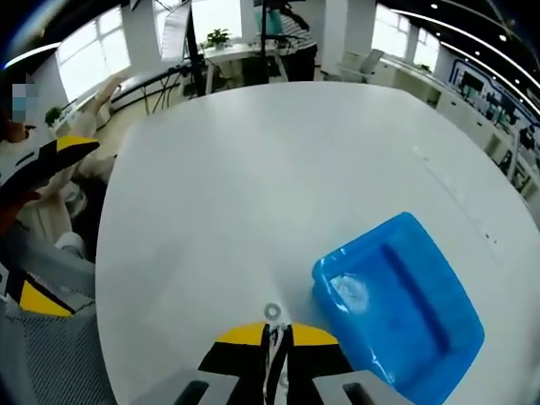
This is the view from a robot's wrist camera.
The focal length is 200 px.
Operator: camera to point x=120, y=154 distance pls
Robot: 35.1 centimeters
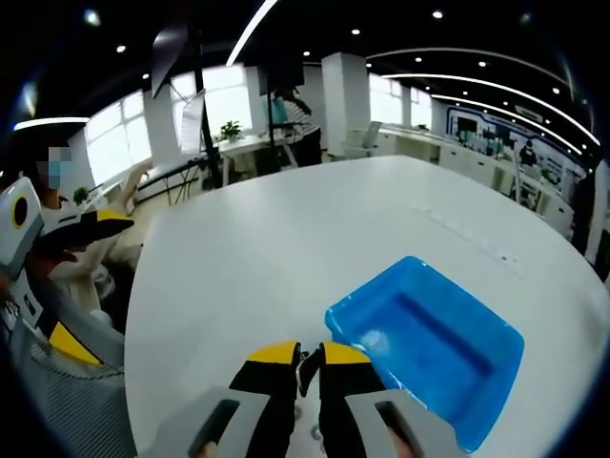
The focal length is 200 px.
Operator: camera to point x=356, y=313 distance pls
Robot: 17.5 centimeters
